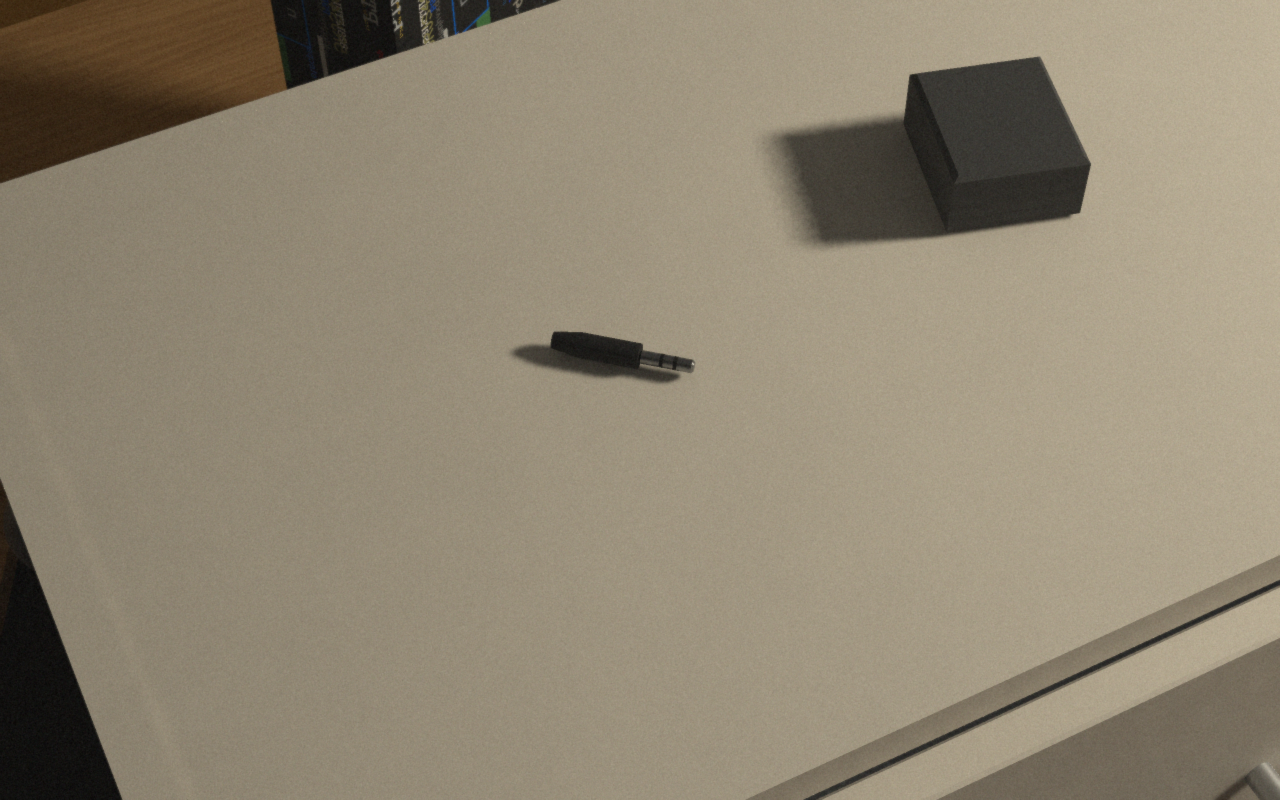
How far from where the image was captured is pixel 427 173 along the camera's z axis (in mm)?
564

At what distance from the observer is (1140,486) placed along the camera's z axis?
495mm

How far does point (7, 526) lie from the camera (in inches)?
32.99

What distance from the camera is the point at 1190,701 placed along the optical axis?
1.604 ft

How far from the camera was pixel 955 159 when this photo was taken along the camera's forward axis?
1.758 ft

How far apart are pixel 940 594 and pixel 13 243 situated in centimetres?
26.0

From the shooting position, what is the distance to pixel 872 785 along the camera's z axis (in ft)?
1.514

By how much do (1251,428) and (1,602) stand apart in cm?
57.4

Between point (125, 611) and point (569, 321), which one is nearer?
point (125, 611)

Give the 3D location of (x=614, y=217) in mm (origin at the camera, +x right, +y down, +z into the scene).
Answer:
(-7, -49, 553)

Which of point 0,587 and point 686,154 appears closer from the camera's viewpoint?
point 686,154

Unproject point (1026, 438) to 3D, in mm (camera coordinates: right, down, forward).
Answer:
(94, 9, 505)

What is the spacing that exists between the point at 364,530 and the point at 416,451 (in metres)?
0.026

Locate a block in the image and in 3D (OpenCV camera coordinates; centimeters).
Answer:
[995, 144], at (9.3, -6.7, 53.9)

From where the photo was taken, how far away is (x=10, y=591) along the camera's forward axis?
0.899 metres

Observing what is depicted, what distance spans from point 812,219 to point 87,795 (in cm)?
44.4

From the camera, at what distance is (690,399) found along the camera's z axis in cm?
51.3

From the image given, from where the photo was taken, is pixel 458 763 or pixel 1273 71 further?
pixel 1273 71
